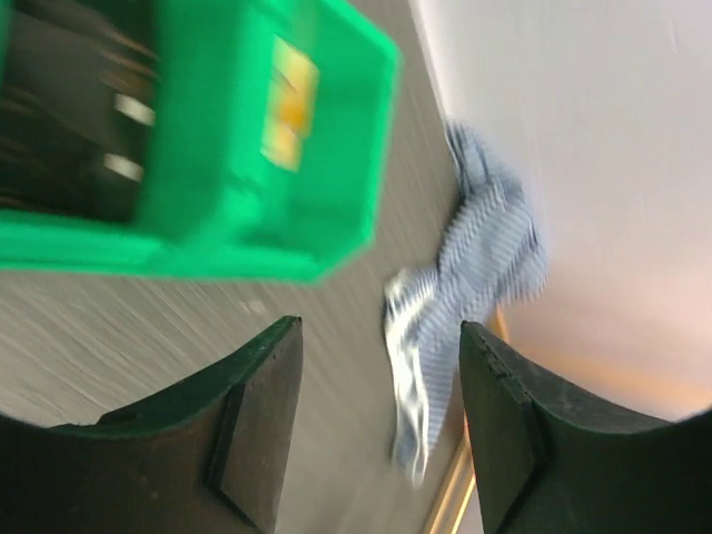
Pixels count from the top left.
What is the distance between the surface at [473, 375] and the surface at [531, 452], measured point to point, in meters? 0.046 metres
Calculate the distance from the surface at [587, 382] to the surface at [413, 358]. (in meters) 0.446 metres
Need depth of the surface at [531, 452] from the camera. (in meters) 0.070 metres
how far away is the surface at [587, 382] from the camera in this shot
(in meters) 0.822 metres
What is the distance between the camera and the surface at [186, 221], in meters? 0.259 metres
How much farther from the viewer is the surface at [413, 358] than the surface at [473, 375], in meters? 0.439 metres
